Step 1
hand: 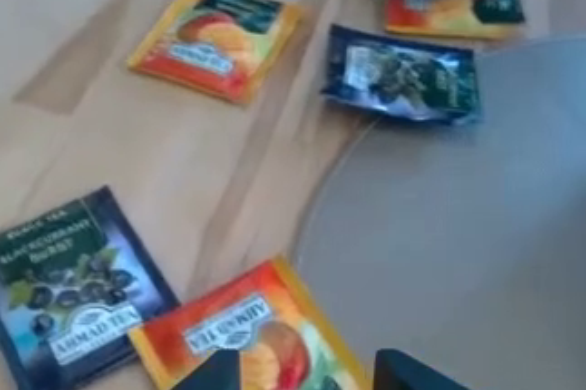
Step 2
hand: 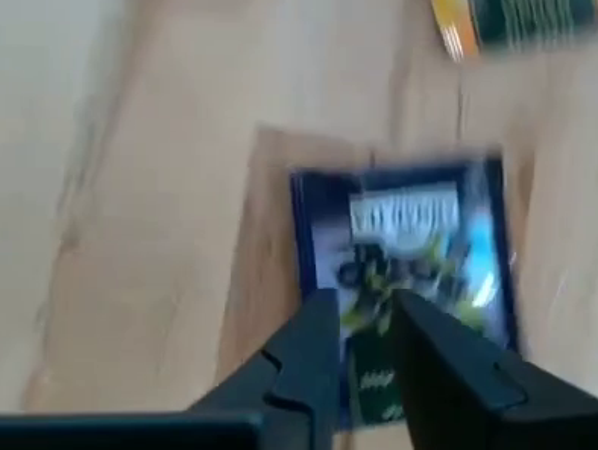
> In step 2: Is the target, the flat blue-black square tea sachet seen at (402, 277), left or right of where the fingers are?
right
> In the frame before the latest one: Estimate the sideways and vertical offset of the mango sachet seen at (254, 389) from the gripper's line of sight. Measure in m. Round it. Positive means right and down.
(-0.01, 0.05)
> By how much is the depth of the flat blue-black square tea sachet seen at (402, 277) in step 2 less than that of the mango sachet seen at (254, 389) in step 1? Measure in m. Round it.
0.06
